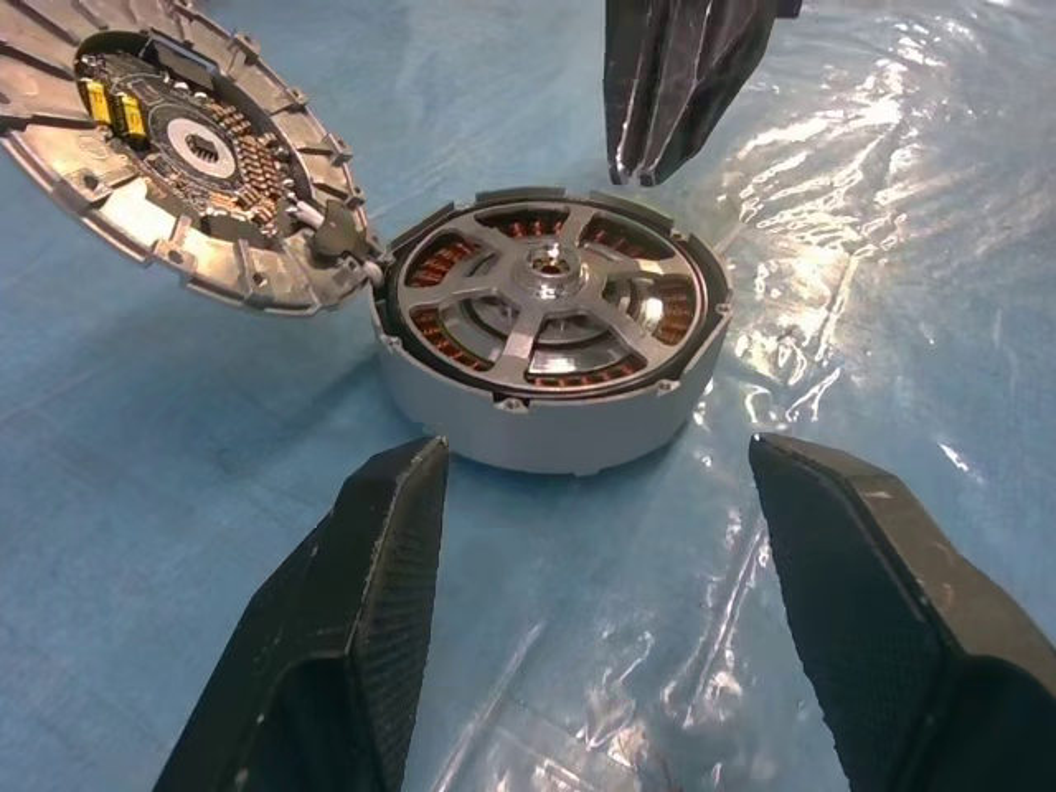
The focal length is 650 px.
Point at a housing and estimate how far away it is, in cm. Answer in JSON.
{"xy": [545, 405], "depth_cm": 13.8}
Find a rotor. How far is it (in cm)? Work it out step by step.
Pixel: (545, 299)
Edge pixels: (393, 298), (707, 298)
Size in pixels = 707 − 393 = 314 px
Physical size ≈ 7.9 cm
Distance from the camera = focal length × physical size / size in pixels = 650 × 7.9 / 314 = 16.4 cm
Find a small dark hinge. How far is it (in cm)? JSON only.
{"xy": [337, 230], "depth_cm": 16.1}
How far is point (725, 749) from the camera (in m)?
0.118
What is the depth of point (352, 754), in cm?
6.6
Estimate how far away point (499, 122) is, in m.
0.313
